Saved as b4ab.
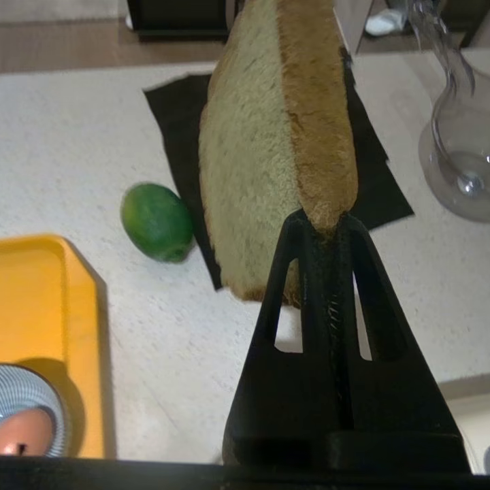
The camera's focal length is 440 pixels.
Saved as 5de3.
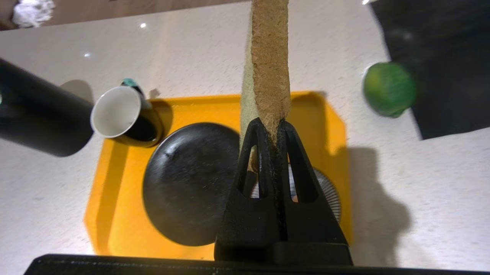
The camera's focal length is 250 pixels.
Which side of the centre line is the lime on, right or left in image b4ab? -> left
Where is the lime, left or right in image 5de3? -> right
